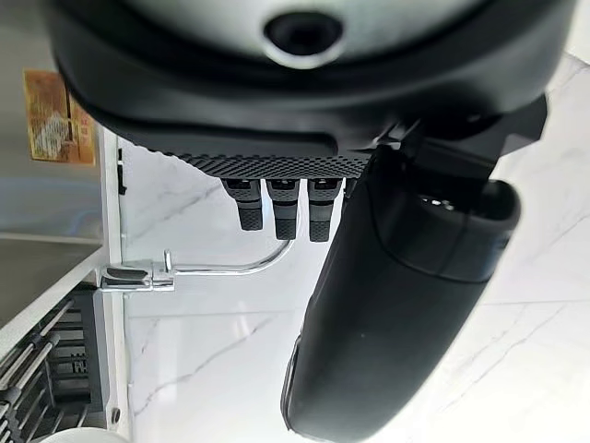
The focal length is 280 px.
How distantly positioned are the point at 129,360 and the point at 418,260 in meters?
0.69

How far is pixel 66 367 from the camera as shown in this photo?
394 millimetres

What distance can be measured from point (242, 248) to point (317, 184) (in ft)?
1.64

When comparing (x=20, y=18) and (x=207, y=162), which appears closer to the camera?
(x=207, y=162)

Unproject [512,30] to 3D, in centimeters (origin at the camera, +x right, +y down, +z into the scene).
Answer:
(3.0, -3.0, 4.1)

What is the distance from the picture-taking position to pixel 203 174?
0.55 metres

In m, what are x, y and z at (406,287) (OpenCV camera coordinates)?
(0.023, 0.013, 0.068)

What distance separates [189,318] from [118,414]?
193mm

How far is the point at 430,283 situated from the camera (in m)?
0.07

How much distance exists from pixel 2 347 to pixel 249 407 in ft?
2.15

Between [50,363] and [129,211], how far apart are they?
0.26 metres

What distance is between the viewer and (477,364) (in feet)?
2.64

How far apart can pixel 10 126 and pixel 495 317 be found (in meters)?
1.06

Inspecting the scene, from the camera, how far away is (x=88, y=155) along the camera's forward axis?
395mm

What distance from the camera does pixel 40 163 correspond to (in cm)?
37.5

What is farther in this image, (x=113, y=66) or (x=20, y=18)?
(x=20, y=18)

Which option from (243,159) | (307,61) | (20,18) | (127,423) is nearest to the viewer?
(307,61)

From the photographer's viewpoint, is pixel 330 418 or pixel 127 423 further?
pixel 127 423

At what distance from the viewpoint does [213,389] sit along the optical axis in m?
0.68

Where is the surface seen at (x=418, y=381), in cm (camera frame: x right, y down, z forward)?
(3.2, 4.4, 8.3)

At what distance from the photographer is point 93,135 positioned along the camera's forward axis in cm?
39.3

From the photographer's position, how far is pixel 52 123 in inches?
14.58

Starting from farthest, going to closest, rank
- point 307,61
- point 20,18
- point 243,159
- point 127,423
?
point 127,423 → point 20,18 → point 243,159 → point 307,61
